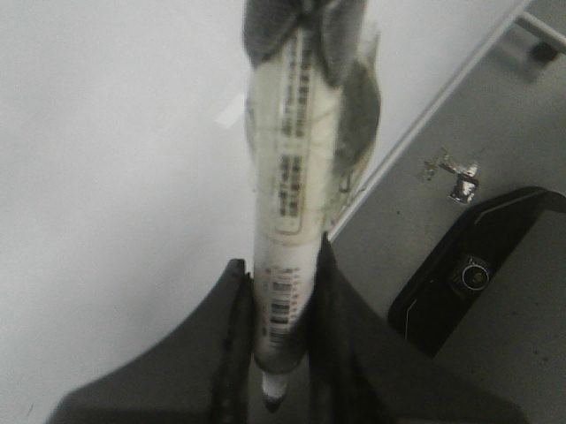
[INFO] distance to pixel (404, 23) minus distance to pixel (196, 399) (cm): 28.3
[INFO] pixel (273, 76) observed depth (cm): 8.1
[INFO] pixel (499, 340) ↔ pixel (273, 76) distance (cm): 72.2
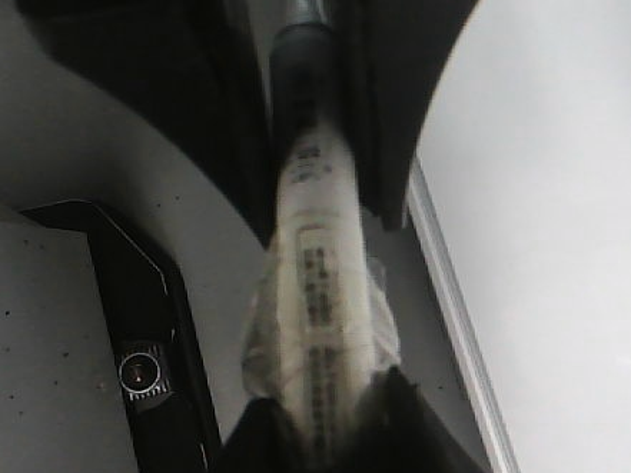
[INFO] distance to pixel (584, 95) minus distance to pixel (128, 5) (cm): 22.9
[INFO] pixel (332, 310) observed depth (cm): 12.1
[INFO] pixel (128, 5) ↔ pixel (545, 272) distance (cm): 29.5
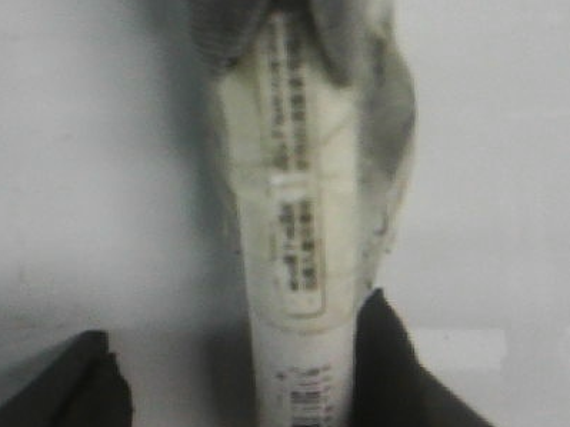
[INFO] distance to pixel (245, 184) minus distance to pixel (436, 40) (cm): -2.2
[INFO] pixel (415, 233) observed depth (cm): 11.3
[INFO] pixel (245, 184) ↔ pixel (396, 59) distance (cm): 3.4
